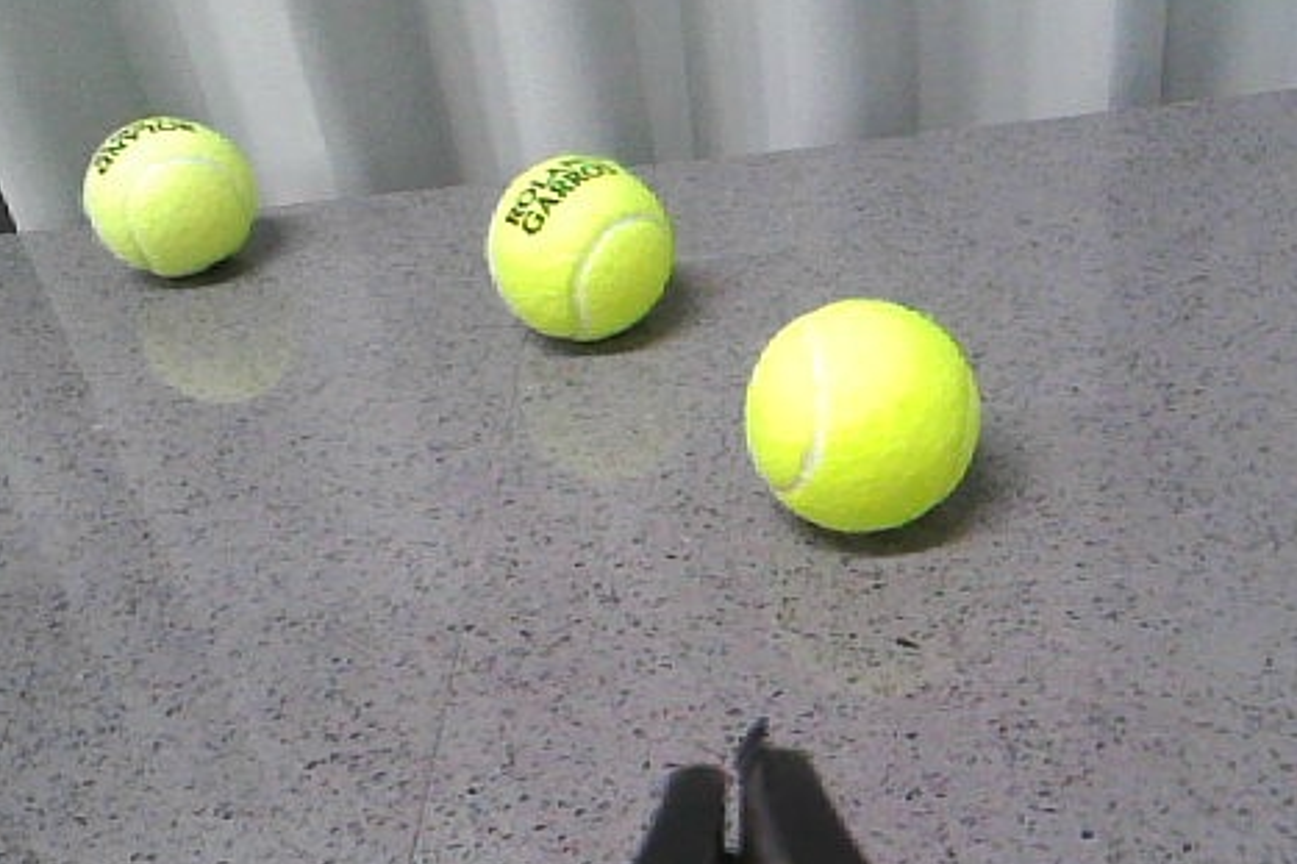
Operator: How much jaw opening does the Wilson tennis ball seen at column 165, row 184 require? Answer in a sentence.
Robot: The physical width of the Wilson tennis ball seen at column 165, row 184 comes out to 2.6 inches.
Operator: I'm about to grab the plain yellow-green ball seen at column 865, row 393. How wide is it? Answer in a sentence.
Robot: The true width of the plain yellow-green ball seen at column 865, row 393 is 2.6 inches.
Operator: Distance of the Wilson tennis ball seen at column 165, row 184 relative to the plain yellow-green ball seen at column 865, row 393? Answer in a sentence.
Robot: The plain yellow-green ball seen at column 865, row 393 and the Wilson tennis ball seen at column 165, row 184 sit about 13.5 inches from each other.
